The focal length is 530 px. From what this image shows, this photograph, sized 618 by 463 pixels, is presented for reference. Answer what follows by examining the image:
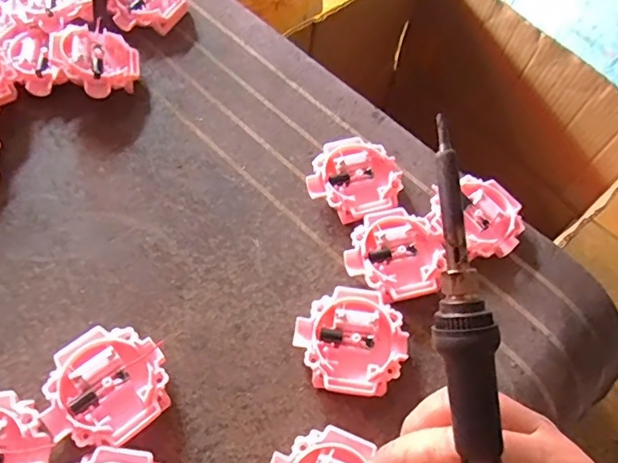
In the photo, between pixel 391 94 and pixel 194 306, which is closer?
pixel 194 306

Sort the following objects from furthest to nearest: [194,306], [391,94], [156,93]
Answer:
[391,94] → [156,93] → [194,306]

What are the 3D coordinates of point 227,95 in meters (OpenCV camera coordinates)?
(-0.054, -0.091, 0.352)

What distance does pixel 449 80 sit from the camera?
0.823m

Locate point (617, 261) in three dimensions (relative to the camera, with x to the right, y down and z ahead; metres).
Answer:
(0.644, 0.063, 1.100)

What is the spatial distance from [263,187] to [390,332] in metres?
0.116

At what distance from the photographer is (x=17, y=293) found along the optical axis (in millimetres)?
273

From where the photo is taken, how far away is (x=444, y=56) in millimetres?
804

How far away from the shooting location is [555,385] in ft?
0.923

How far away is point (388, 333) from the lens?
26.4cm

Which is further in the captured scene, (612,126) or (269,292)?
(612,126)

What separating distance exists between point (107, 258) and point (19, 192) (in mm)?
71

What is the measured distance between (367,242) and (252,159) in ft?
0.306

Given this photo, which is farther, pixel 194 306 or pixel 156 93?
pixel 156 93

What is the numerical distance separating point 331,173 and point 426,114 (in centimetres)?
63.7

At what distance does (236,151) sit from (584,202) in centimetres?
60.6

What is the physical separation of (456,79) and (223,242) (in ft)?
2.073

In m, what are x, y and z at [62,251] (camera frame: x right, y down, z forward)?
(-0.134, 0.011, 0.287)

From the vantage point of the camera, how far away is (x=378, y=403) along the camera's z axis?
25.7 cm

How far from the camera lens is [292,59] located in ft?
1.225

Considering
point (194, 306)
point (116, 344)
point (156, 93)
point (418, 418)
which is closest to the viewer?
point (418, 418)

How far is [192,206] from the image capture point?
307 mm

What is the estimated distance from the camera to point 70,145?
1.061 ft
